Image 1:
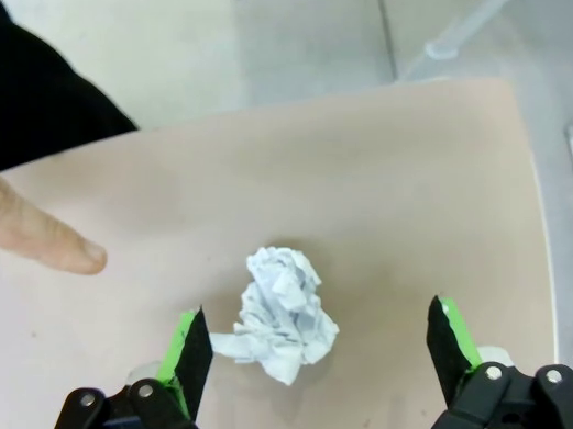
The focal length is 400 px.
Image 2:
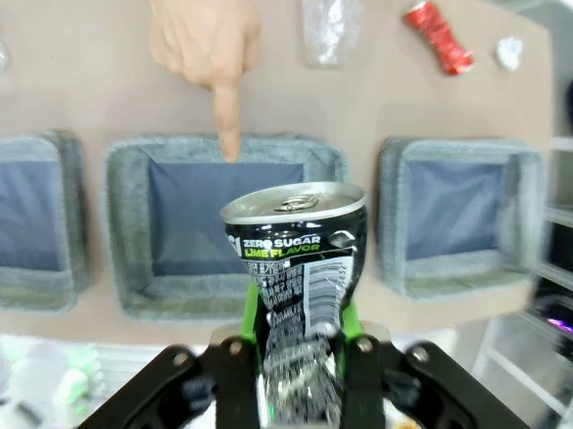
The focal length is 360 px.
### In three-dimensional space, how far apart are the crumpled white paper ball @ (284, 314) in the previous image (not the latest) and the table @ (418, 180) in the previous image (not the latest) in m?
0.098 m

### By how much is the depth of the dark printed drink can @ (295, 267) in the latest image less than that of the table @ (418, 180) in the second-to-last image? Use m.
0.097 m

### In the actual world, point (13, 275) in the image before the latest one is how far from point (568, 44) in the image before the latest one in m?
1.710 m

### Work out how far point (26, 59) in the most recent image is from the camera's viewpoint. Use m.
0.371 m

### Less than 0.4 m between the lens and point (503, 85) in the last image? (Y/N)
N

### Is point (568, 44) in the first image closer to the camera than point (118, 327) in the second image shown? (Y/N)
N

